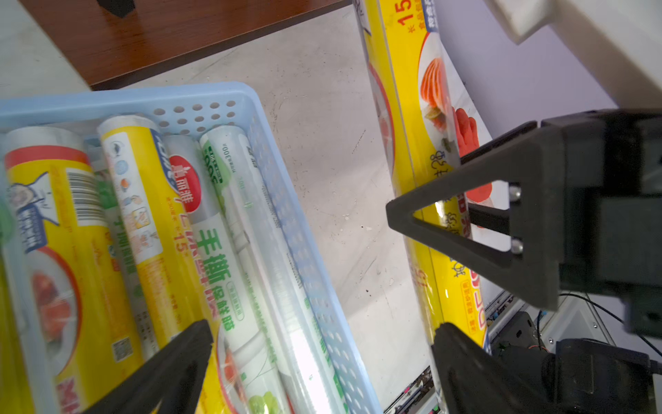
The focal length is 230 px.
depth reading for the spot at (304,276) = 22.8 centimeters
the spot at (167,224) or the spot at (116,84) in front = The spot at (167,224)
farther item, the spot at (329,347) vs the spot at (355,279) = The spot at (355,279)
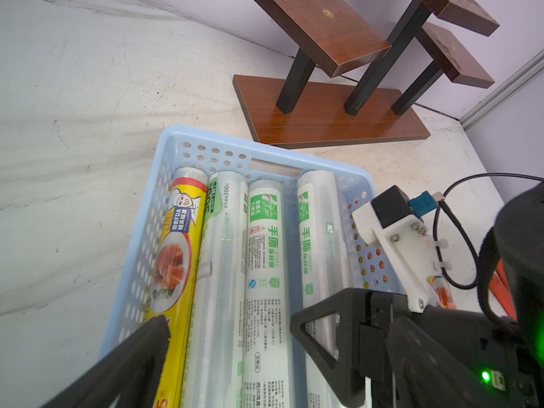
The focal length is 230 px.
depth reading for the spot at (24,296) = 20.7 centimeters
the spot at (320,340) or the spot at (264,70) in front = The spot at (320,340)
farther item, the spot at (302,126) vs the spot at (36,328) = The spot at (302,126)
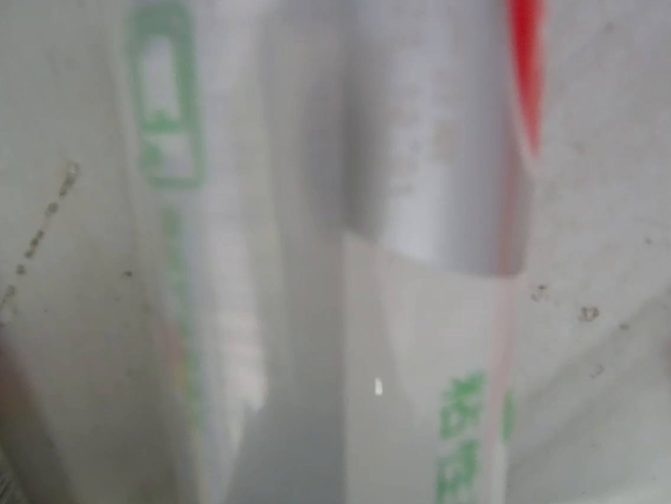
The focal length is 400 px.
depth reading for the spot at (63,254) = 8.3 centimeters
